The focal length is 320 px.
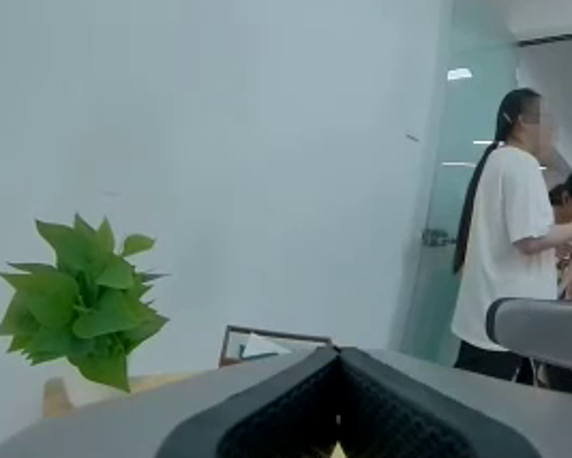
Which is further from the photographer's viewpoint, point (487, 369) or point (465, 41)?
point (465, 41)

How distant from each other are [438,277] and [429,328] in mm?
265

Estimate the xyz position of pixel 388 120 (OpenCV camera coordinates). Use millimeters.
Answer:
(398, -423, 1170)

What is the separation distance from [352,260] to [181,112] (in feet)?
2.544

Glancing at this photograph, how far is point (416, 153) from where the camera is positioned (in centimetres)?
129.2

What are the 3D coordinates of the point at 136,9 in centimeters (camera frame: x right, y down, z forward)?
(-38.7, -52.4, 66.8)

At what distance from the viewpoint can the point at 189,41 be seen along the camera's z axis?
75.4 centimetres

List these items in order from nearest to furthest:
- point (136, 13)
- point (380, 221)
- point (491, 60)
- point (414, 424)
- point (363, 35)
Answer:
point (414, 424) < point (136, 13) < point (363, 35) < point (380, 221) < point (491, 60)

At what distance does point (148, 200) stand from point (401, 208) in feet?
3.166

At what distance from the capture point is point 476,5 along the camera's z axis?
133.5 centimetres

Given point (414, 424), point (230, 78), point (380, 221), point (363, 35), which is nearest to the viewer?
point (414, 424)

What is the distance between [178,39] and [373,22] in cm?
74.4

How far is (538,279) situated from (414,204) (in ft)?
1.992

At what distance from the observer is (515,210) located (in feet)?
2.799

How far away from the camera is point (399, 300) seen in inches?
54.68

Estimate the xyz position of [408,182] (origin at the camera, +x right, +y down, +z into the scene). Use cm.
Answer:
(51.5, -19.1, 128.9)

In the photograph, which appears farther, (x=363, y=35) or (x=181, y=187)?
(x=363, y=35)

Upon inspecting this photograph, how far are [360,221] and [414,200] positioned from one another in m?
0.333

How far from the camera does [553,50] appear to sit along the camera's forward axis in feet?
4.741

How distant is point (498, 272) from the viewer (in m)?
0.912

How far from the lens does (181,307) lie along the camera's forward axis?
883 millimetres

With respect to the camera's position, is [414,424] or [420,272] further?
[420,272]

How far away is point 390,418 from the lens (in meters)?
0.080
